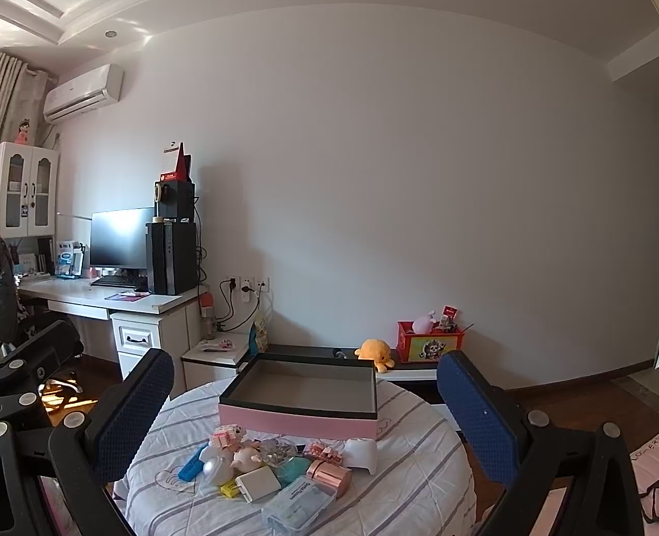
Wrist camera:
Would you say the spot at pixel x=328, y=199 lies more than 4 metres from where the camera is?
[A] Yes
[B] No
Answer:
[B]
